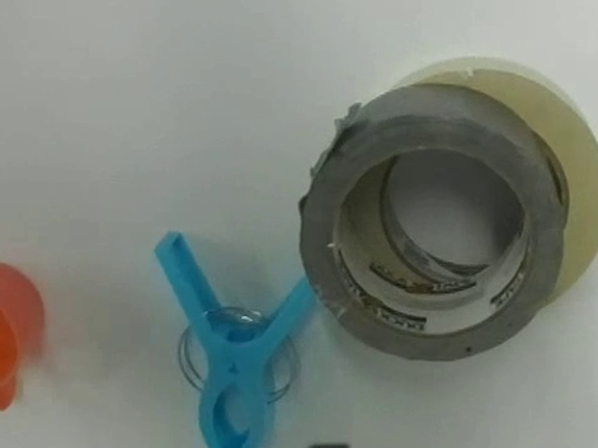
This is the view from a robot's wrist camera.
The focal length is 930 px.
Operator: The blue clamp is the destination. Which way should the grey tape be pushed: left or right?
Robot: Left.
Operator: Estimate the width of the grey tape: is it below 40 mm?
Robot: No.
